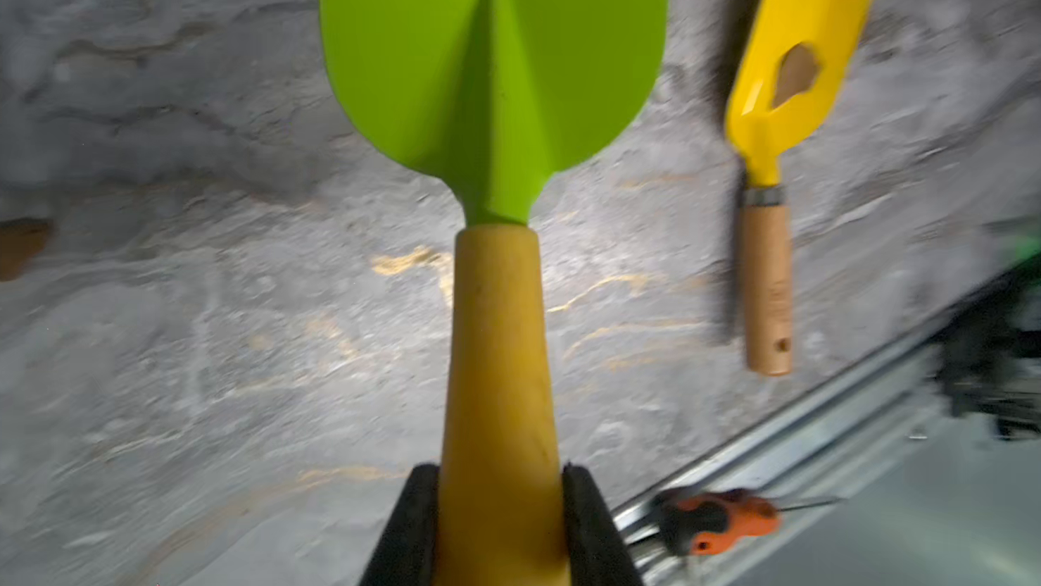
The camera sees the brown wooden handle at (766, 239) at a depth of 0.236 metres.
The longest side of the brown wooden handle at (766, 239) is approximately 0.080 metres.
